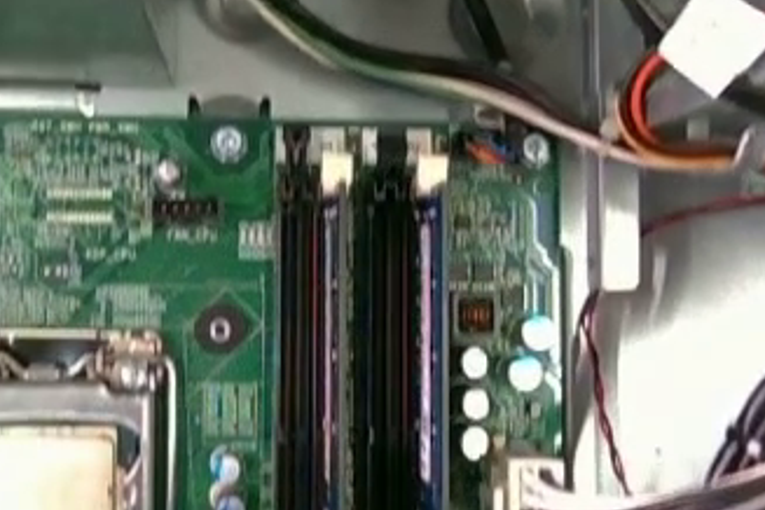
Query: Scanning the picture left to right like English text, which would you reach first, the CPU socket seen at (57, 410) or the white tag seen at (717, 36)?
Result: The CPU socket
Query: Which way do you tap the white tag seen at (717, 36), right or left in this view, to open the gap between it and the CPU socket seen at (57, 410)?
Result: Right
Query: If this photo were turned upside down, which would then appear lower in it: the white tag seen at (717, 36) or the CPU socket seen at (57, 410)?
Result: The white tag
